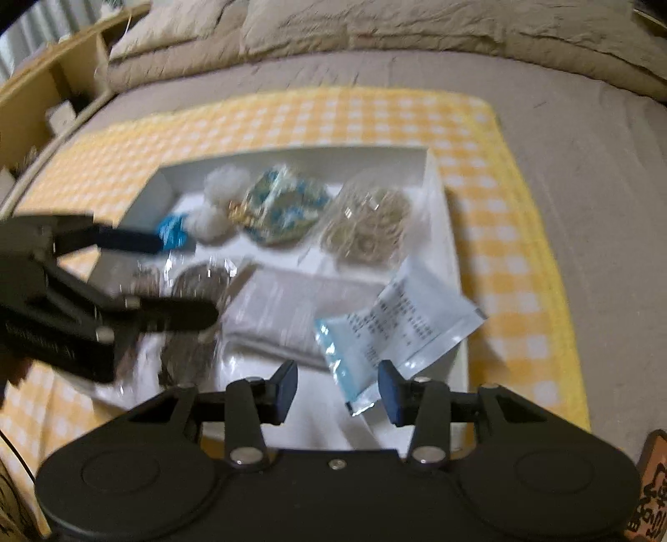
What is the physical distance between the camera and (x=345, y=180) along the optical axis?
0.318 metres

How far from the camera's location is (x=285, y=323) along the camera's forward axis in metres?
0.212

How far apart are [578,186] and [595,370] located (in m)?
0.253

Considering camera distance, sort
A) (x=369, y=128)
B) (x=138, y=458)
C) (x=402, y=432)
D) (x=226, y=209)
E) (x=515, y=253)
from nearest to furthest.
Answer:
(x=138, y=458) → (x=402, y=432) → (x=515, y=253) → (x=226, y=209) → (x=369, y=128)

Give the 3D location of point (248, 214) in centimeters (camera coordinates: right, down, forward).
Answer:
(-8.5, -6.9, 27.1)

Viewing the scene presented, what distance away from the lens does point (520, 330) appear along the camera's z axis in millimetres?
217

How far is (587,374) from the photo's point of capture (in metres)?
0.187

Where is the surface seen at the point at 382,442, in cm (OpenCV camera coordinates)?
(2.7, 10.0, 18.5)

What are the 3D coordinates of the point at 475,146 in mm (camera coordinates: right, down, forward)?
(177, -189, 352)

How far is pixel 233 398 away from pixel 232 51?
902mm

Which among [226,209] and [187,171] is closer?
[226,209]

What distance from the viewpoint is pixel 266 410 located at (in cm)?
8.8

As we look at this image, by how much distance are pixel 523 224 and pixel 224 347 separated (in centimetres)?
30.5

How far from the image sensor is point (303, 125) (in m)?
0.404

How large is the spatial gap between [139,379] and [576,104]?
84.7cm

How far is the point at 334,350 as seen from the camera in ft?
0.646

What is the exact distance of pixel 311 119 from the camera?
413mm

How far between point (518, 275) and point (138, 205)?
39.8 cm

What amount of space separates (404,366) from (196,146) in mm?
455

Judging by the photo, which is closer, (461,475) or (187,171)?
(461,475)

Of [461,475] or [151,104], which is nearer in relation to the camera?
[461,475]

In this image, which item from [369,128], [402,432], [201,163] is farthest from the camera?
[369,128]

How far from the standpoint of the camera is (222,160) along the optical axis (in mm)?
309
